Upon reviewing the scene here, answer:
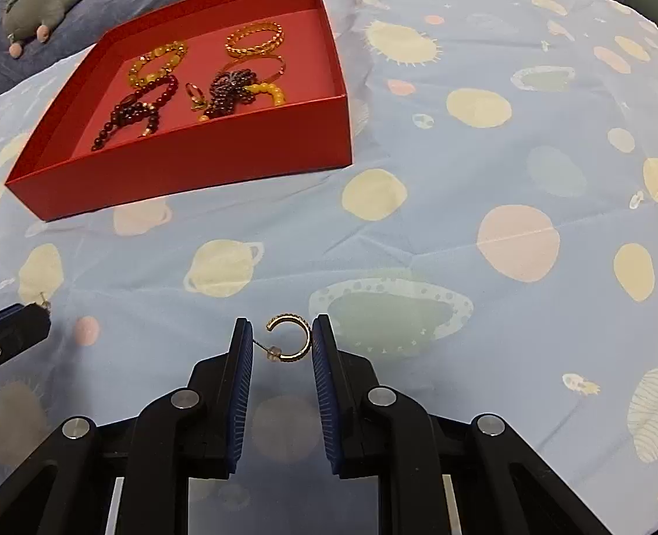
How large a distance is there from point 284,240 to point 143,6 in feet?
2.987

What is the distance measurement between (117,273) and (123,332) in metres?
0.039

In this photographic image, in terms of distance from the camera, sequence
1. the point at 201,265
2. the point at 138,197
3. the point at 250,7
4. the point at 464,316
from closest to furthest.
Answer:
the point at 464,316 < the point at 201,265 < the point at 138,197 < the point at 250,7

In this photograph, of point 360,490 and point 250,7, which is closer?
point 360,490

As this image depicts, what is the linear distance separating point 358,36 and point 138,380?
287mm

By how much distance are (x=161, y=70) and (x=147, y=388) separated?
0.931 ft

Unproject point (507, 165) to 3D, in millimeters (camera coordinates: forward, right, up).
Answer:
(187, 106, 57)

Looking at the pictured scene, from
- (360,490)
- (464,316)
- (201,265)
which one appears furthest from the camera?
(201,265)

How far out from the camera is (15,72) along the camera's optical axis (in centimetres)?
67.9

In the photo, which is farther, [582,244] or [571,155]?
[571,155]

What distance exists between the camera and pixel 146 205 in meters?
0.206

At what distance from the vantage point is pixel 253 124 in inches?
6.52

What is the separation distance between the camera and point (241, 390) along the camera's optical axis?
0.293 ft

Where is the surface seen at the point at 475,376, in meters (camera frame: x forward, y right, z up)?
(0.141, 0.063, -0.047)

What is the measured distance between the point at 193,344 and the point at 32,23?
1200mm

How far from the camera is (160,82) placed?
0.275 m

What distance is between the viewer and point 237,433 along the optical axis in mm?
77

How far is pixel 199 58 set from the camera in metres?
0.287

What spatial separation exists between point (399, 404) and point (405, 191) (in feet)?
0.436

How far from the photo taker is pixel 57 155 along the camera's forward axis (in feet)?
0.751

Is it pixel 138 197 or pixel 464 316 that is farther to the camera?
pixel 138 197

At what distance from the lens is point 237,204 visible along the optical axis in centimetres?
19.7

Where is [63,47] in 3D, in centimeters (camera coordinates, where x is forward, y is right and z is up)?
(67.4, -73.9, 62.4)
